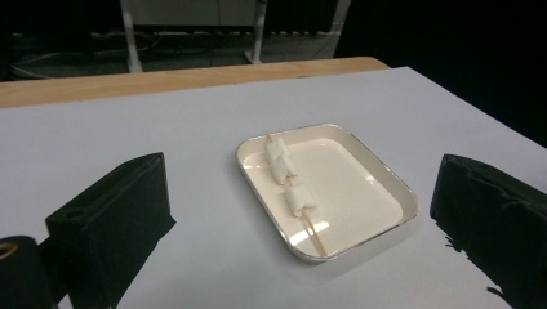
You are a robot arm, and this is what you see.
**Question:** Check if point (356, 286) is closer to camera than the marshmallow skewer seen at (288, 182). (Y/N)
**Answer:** Y

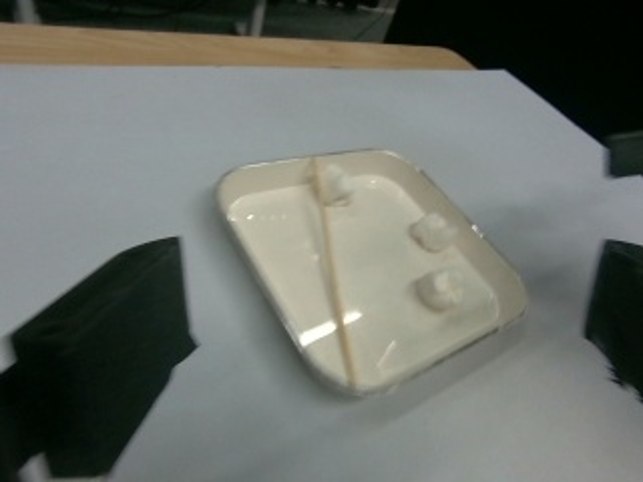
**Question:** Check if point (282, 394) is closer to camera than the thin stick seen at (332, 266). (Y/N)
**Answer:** Y

